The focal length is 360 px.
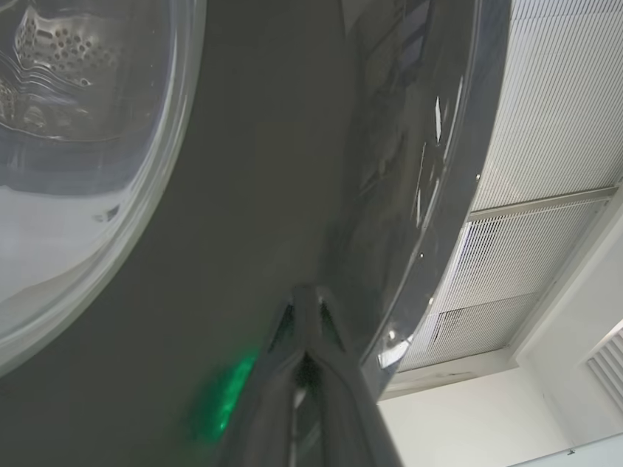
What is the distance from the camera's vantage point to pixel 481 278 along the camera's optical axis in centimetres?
204.0

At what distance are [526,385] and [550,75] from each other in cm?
209.5

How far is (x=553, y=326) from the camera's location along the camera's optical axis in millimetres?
2227

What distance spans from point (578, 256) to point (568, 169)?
676 mm

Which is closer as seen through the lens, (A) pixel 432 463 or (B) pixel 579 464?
(B) pixel 579 464

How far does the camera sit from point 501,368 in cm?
253.8

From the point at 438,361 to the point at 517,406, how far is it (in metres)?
0.553

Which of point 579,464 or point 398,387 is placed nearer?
point 579,464

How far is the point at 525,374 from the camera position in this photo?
2.499m

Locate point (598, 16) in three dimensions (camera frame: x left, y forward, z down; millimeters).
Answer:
(-939, 1142, -712)

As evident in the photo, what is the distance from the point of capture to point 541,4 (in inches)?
42.97

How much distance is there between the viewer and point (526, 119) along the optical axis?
1.377 meters

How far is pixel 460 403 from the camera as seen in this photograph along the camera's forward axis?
7.832 feet

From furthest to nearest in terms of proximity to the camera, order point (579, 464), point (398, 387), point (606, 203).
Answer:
point (398, 387) → point (606, 203) → point (579, 464)

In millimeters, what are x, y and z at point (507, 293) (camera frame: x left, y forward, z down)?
(-1191, 2183, 369)

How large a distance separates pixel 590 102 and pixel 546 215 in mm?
590

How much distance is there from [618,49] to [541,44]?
0.321 metres

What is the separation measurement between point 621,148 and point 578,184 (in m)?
0.217

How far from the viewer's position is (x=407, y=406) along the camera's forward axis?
2.403 m

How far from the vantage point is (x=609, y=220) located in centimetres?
179.4

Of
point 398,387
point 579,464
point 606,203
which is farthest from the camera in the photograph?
point 398,387

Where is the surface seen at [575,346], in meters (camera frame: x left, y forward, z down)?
(-1.572, 2.112, 0.673)
